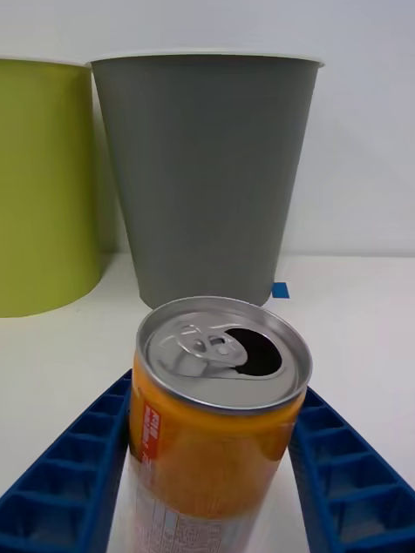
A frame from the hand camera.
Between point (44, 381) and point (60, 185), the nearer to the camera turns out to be point (44, 381).
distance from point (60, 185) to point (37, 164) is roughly 2.9 centimeters
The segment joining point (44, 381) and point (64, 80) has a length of 25.0 centimeters.
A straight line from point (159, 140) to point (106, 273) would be 22.9 centimeters long.
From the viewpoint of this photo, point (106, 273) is 44.2 centimeters away.
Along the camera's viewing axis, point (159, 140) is 25.8 centimeters out.
